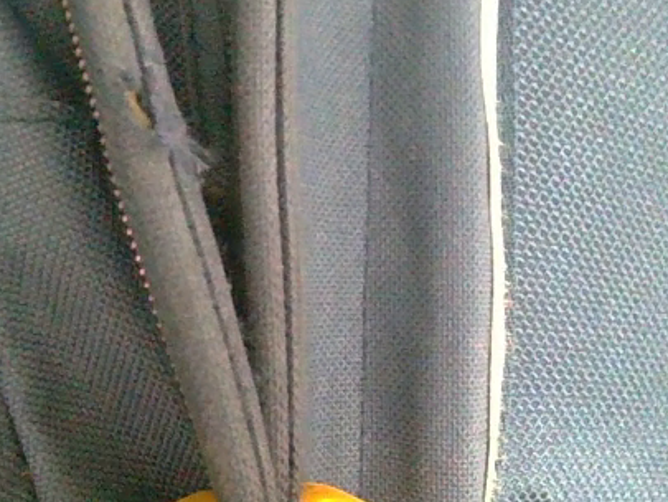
Could you estimate how far the spot at pixel (406,298) is from the camera? Round it. Answer in a sentence.
I'd say 11cm.
For this image, determine the depth of the spot at pixel (136,357). Round it. Tell me briefly.
Around 9cm.
distance from the spot at pixel (406,298) to the spot at pixel (136,357)? Round it. Answer in a sentence.
They're about 4cm apart.
